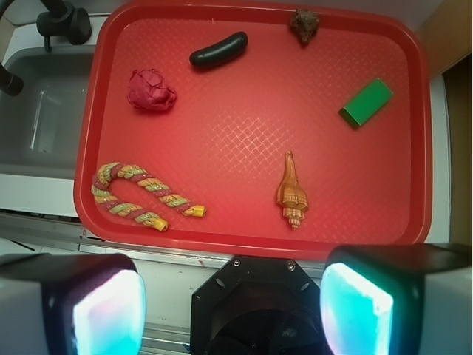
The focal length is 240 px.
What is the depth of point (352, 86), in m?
0.289
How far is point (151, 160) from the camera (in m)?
0.289
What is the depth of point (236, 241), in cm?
27.0
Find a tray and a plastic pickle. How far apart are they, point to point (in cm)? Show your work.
Tray: pixel (244, 214), depth ≈ 27.9 cm
Plastic pickle: pixel (219, 49), depth ≈ 27.7 cm
Offset across the image ≈ 19.2 cm
Depth offset = 27.9 - 27.7 = 0.2 cm
Distance = √(offset across the image² + depth offset²) = √(19.2² + 0.2²) = 19.2 cm
